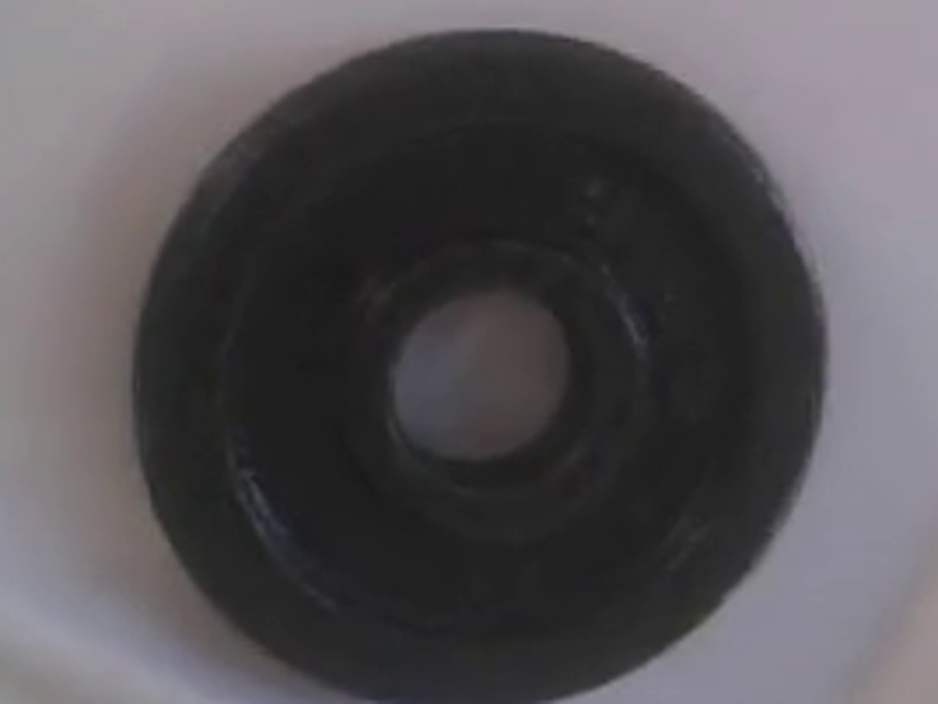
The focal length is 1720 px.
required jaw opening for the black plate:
95 millimetres
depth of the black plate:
231 millimetres
